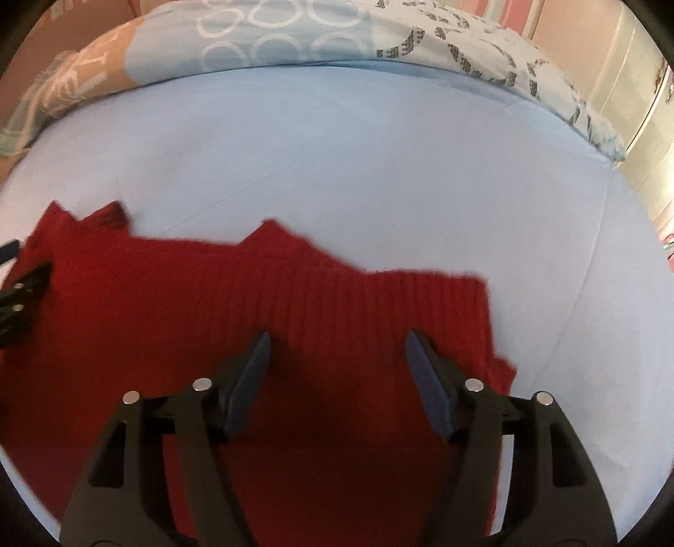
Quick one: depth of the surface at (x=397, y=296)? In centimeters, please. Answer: 12.3
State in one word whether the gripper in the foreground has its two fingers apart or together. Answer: Apart
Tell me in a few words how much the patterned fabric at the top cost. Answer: Can't tell from the photo.
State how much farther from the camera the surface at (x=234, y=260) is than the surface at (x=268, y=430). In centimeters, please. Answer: 3.6
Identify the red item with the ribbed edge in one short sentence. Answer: It is a knitted garment, possibly a sweater.
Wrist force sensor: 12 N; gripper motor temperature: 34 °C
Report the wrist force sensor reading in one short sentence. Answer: The wrist force sensor reads 12 N.
